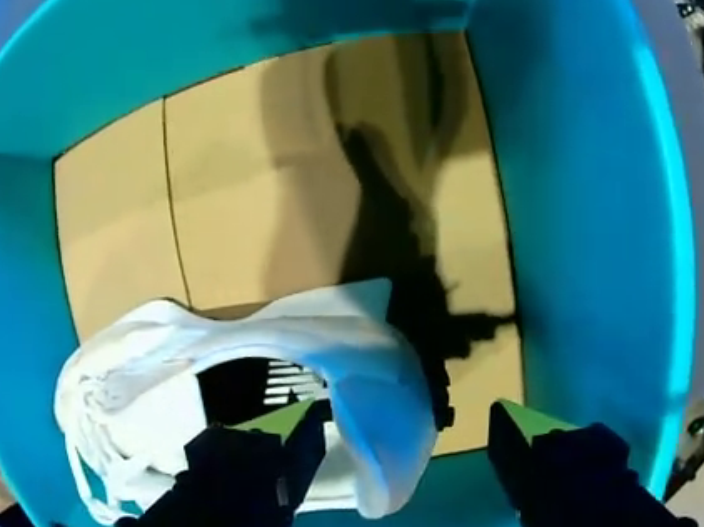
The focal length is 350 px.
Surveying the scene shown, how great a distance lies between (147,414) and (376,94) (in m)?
0.21

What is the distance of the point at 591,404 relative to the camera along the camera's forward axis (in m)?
0.11

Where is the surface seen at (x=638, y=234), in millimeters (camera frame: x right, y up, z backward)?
(81, 9, -77)

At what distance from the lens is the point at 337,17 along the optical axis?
167 millimetres

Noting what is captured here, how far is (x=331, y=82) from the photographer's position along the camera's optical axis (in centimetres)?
20.0

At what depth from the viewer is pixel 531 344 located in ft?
0.60

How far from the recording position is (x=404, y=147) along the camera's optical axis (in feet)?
0.65

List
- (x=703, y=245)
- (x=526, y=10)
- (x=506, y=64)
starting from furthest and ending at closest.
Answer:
(x=703, y=245)
(x=506, y=64)
(x=526, y=10)

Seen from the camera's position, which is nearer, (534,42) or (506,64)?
(534,42)

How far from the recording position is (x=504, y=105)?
0.528ft

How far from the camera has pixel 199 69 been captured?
0.19 m

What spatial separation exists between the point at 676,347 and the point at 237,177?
9.12 inches

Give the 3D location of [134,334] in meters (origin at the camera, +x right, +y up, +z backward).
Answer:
(-0.129, -0.040, -0.176)

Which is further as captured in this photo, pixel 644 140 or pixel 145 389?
pixel 145 389

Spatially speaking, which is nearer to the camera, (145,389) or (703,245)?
(145,389)

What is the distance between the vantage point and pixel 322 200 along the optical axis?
0.678 ft

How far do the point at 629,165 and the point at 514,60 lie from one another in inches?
3.50

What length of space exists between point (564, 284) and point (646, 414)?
0.07m

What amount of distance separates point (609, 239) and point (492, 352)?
127 mm

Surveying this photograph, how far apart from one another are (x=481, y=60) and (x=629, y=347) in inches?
6.93

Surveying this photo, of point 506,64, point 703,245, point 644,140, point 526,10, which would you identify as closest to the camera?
point 644,140

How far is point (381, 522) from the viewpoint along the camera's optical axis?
149 mm

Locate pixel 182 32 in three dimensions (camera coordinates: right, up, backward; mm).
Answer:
(-99, 125, -148)
